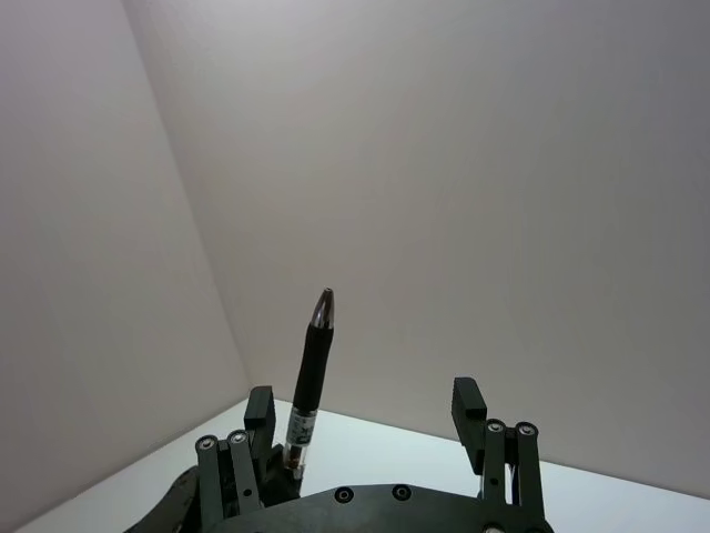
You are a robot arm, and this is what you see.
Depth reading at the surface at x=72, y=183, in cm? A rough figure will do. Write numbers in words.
seventy-five centimetres
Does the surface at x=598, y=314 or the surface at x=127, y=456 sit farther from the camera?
the surface at x=127, y=456
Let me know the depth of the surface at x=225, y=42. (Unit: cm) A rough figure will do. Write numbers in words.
sixty-seven centimetres
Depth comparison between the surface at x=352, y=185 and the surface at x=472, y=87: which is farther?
the surface at x=352, y=185
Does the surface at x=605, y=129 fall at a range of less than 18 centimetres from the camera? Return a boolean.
false
